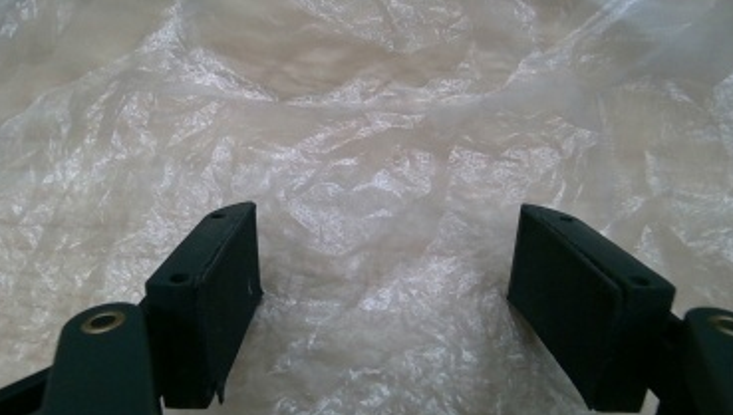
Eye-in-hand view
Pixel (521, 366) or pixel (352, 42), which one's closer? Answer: pixel (521, 366)
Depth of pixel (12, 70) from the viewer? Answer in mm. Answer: 143
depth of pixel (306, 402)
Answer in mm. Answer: 99
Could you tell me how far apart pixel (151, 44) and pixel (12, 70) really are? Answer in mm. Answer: 48
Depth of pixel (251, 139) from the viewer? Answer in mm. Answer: 131
